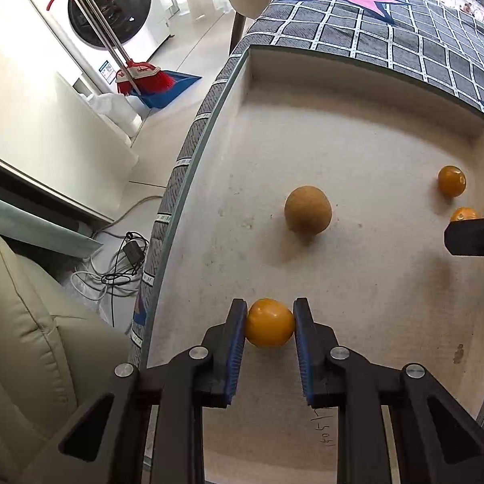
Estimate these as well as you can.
Q: I'm curious how wide the brown round fruit at (307, 208) is.
A: 2.5 cm, roughly.
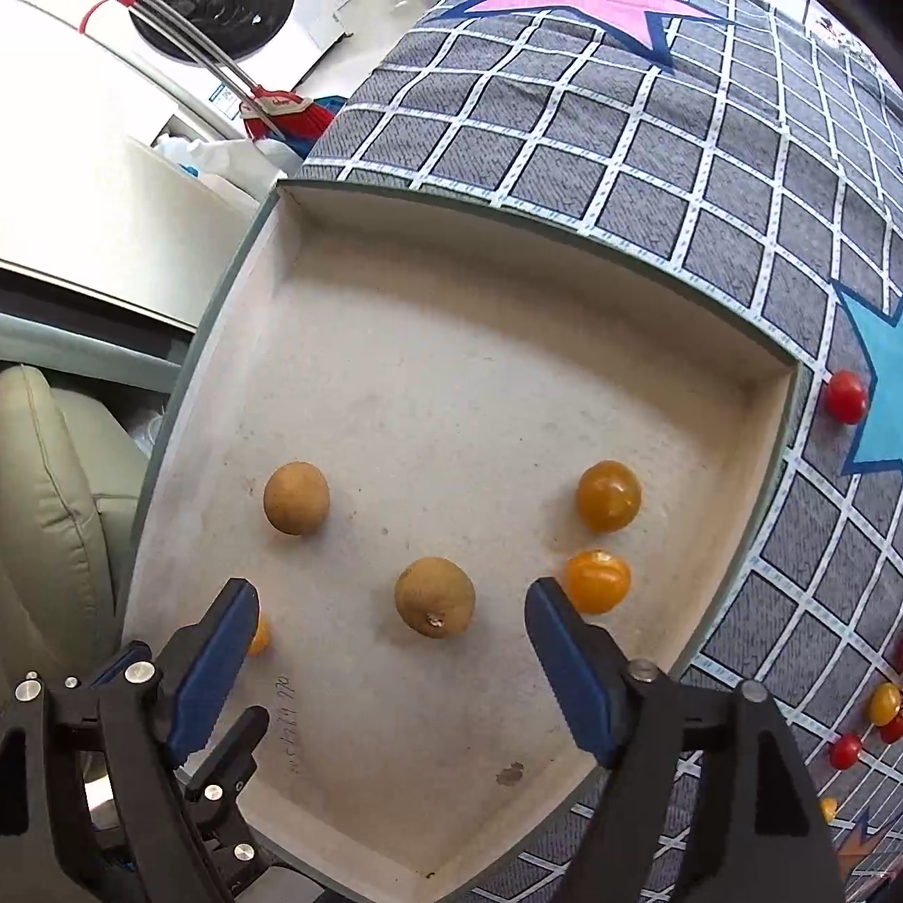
Q: I'm curious how wide the tan fruit at (433, 594) is.
A: 2.6 cm, roughly.
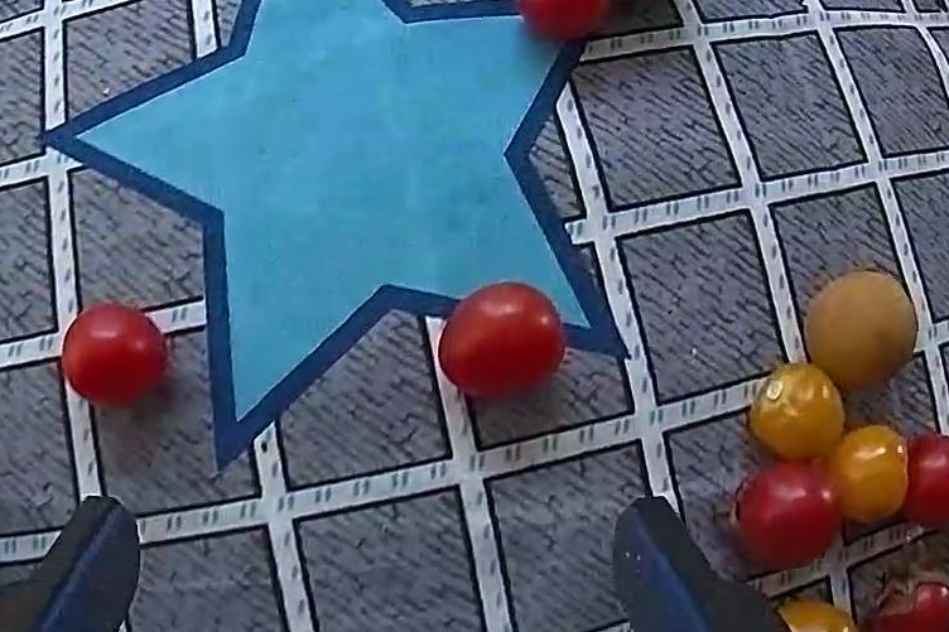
Q: I'm curious how wide the red cherry tomato at (504, 336) is.
A: 2.4 cm, roughly.
